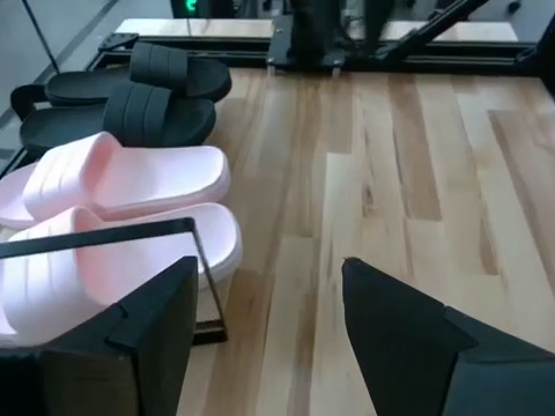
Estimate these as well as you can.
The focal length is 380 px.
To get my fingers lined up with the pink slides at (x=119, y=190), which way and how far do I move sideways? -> Estimate: 5.3 in left.
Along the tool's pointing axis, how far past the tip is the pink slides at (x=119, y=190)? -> 10.6 in along the approach axis.
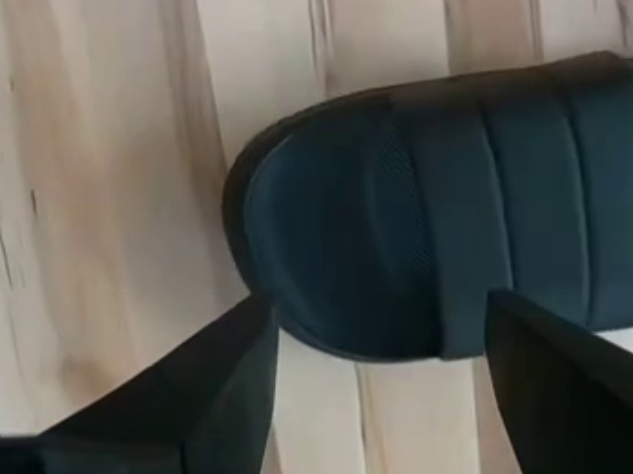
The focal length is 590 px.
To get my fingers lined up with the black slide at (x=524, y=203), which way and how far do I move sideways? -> Estimate: 1.8 in right.
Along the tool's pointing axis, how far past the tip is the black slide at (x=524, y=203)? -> 2.8 in along the approach axis.
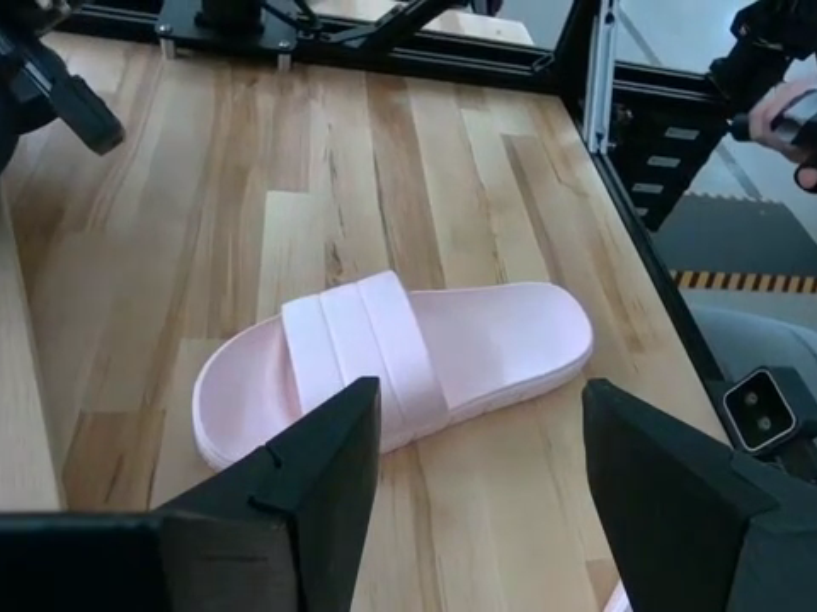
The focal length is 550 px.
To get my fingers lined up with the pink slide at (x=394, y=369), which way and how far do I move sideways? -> Estimate: 1.3 in left.
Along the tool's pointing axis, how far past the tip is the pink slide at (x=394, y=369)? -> 6.4 in along the approach axis.
